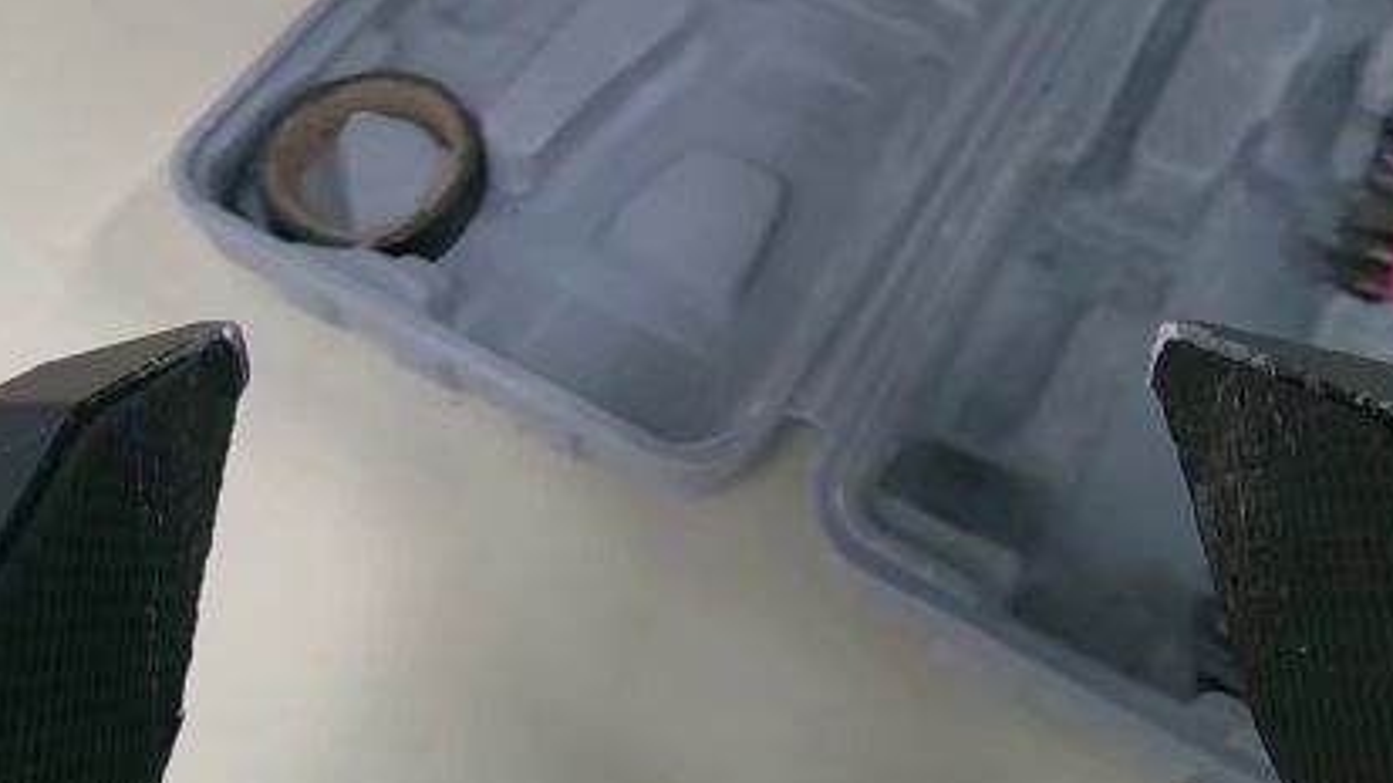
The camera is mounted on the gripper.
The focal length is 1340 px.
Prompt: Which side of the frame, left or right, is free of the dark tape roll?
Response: Right.

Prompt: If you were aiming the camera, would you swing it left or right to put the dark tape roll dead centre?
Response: Left.

